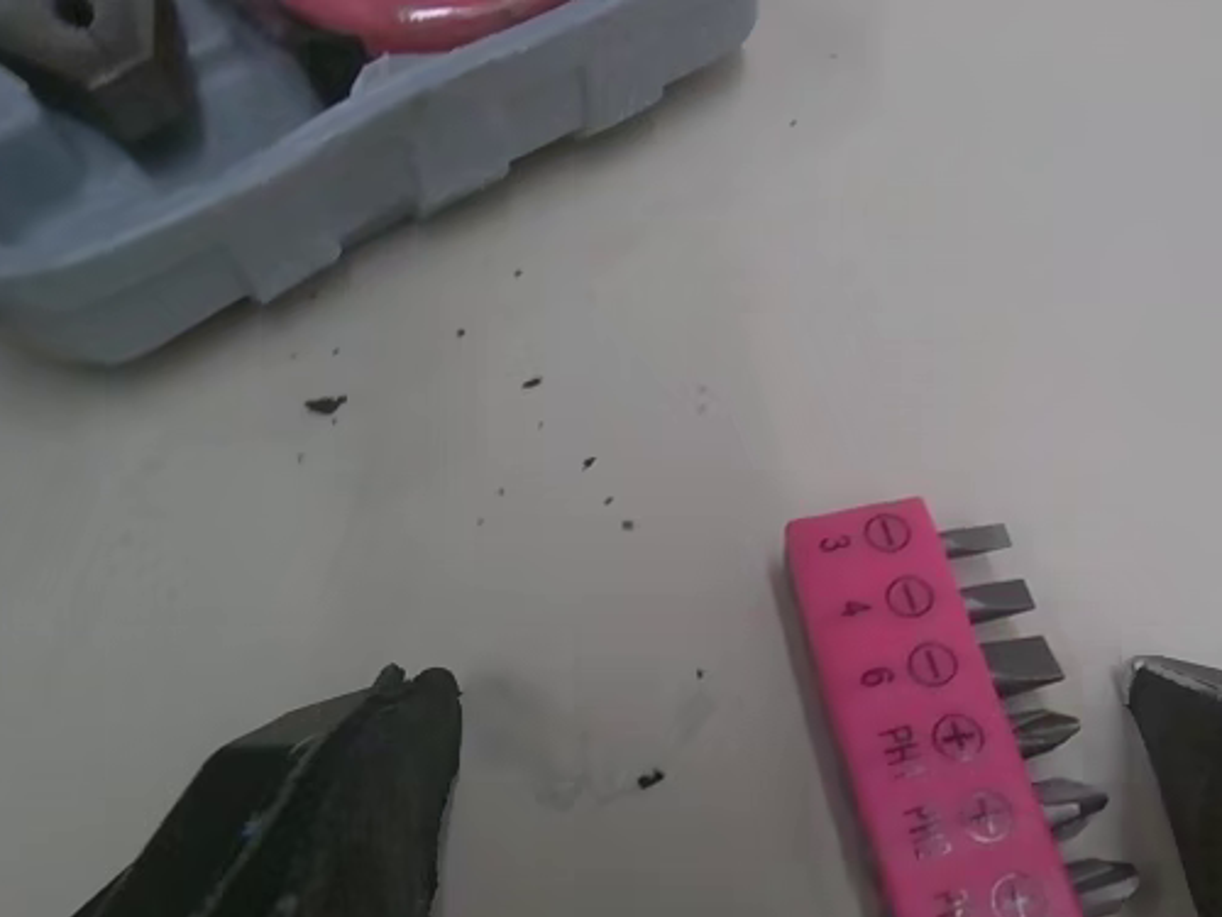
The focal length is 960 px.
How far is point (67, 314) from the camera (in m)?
0.11
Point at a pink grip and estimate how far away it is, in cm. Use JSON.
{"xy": [978, 891], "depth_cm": 8.3}
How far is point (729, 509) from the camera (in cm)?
11.3
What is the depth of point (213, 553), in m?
0.11
